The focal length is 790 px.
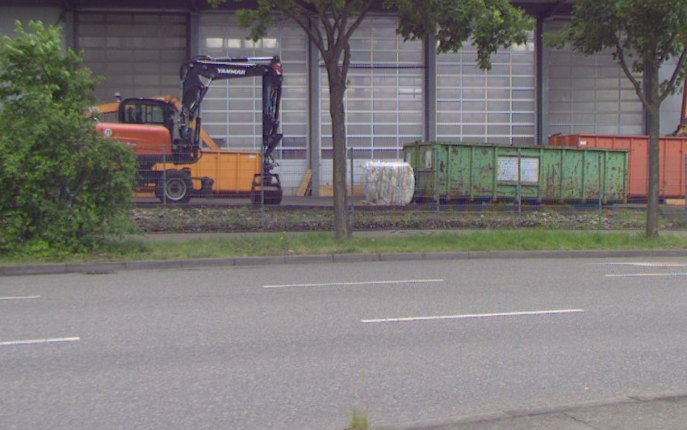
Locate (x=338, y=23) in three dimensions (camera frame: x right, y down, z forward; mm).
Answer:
(-111, -3758, 16164)

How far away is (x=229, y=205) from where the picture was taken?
2115 centimetres

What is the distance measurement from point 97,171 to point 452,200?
11656 mm

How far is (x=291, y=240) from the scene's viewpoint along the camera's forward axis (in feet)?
52.2

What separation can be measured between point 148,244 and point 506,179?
1272cm

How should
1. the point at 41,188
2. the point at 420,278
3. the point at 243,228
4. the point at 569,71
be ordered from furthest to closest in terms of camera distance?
the point at 569,71 > the point at 243,228 > the point at 41,188 > the point at 420,278

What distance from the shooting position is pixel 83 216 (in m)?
14.3

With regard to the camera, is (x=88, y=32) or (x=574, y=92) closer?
(x=88, y=32)

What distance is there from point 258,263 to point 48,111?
455cm

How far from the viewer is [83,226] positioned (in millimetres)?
14673

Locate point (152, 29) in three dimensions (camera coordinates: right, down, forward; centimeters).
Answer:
(-793, -737, 3236)

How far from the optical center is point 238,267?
13.1 m

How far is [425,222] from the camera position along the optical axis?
21775 millimetres

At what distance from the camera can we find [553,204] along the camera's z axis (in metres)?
24.2

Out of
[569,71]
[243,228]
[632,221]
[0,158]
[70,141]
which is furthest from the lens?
[569,71]

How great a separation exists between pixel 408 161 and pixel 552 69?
44.0ft

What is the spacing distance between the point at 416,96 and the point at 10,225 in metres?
22.9

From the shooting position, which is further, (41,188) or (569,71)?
(569,71)

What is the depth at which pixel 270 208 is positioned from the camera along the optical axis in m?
21.3

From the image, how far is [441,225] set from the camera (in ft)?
62.0

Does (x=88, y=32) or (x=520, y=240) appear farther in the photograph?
(x=88, y=32)

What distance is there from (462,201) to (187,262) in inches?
450

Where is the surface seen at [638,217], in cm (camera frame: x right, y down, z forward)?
(868, 4, 2387)
